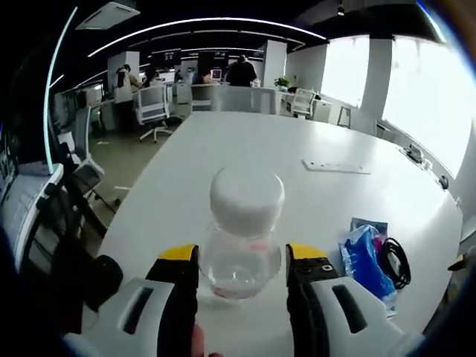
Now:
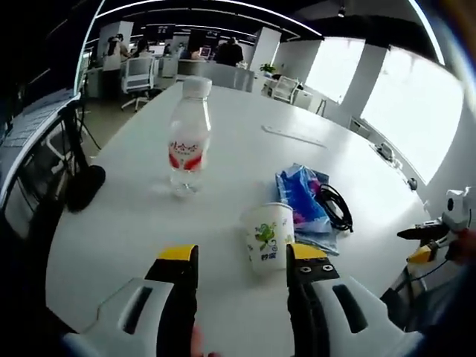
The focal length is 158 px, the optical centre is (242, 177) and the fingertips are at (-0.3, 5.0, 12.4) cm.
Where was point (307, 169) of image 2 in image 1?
[371, 228]
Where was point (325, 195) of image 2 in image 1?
[385, 249]
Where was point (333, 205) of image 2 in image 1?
[393, 259]
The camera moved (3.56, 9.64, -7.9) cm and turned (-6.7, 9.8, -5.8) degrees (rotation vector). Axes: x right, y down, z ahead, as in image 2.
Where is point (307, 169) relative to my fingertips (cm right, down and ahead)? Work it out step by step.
Match in image 1: (371, 228)
Lens distortion: too large to triangulate
Depth by eye: about 31.1 cm
Right of the camera: about 13.6 cm
Down from the camera: about -1.6 cm
From the fingertips = (right, down, depth) - fingertips = (13.6, -1.6, 31.1) - (-0.3, 5.0, 12.4) = (13.9, -6.6, 18.7) cm
Would the fingertips close on that exact spot? no
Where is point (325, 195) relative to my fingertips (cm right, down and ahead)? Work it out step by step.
Match in image 1: (385, 249)
Lens distortion: too large to triangulate
Depth by eye: about 31.3 cm
Right of the camera: about 18.3 cm
Down from the camera: about 4.1 cm
From the fingertips = (right, down, depth) - fingertips = (18.3, 4.1, 31.3) - (-0.3, 5.0, 12.4) = (18.6, -0.9, 18.9) cm
Would the fingertips close on that exact spot? no
